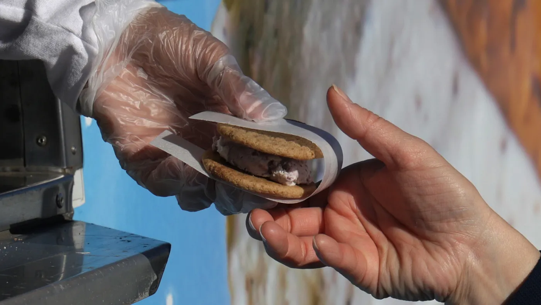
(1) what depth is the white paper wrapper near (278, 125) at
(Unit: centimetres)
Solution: 36.8 centimetres
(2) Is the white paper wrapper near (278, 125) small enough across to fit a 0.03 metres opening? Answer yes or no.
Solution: no
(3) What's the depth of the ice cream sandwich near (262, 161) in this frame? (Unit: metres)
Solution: 0.370 metres
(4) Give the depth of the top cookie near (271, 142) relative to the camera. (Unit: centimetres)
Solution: 35.4 centimetres
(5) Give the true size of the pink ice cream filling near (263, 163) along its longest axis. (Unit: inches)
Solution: 3.0 inches
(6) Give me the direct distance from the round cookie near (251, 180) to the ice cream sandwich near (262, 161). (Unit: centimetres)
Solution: 1.7 centimetres
